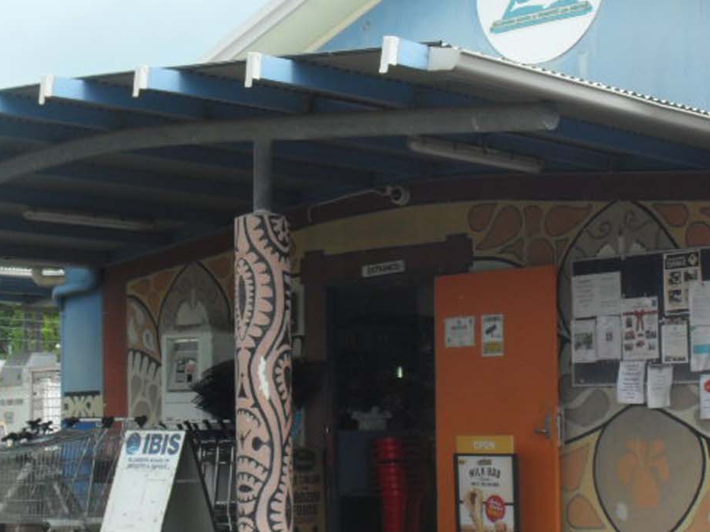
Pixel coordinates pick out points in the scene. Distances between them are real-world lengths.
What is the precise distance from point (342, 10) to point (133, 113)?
511 cm

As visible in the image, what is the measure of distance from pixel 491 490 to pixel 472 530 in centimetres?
43

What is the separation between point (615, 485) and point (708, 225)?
2212 millimetres

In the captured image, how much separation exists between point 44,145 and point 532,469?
4590 mm

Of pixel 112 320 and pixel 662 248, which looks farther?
pixel 112 320

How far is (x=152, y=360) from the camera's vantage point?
16.3 meters

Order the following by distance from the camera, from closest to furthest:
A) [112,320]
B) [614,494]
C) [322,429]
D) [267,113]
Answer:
[267,113]
[614,494]
[322,429]
[112,320]

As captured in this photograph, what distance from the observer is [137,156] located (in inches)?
448

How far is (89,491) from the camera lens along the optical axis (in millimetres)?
11589

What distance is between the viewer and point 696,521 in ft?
36.5

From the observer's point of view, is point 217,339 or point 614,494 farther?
point 217,339

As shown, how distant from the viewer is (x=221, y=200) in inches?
528

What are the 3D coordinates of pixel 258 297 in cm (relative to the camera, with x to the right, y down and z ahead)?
(-63, 21, 991)

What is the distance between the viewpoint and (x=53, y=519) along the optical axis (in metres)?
11.5

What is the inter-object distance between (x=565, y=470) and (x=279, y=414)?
3171 mm

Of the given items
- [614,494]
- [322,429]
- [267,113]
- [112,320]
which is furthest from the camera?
[112,320]

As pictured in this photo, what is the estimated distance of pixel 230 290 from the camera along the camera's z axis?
1504 centimetres

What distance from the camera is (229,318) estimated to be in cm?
1517

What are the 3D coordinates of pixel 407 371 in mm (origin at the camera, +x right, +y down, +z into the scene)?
(535, 1074, 15052)

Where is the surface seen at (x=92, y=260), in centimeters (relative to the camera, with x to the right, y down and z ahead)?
(-294, -6, 1693)

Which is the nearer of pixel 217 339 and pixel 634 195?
pixel 634 195

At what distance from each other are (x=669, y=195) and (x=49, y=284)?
11.0m

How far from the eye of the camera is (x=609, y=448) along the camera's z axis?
1174cm
